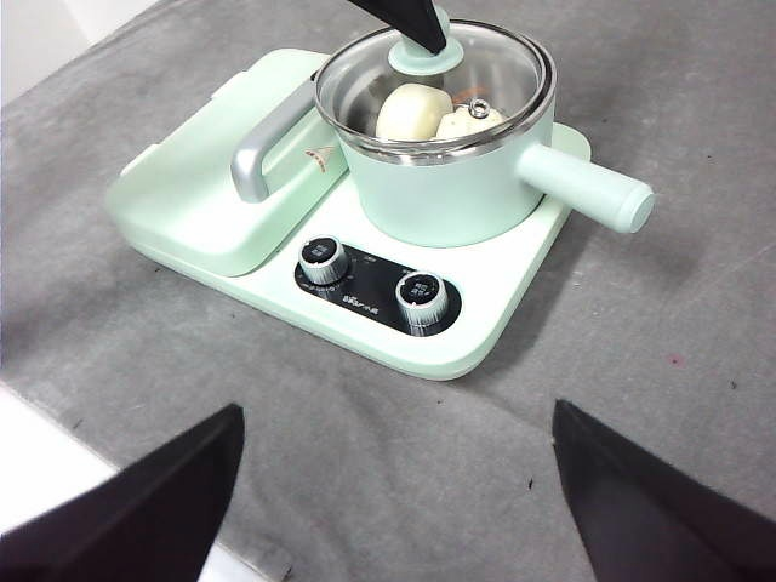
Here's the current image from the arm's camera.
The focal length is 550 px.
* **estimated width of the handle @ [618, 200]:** 2.9 centimetres
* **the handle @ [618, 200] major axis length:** 8.6 centimetres
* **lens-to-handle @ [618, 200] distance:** 31.1 centimetres
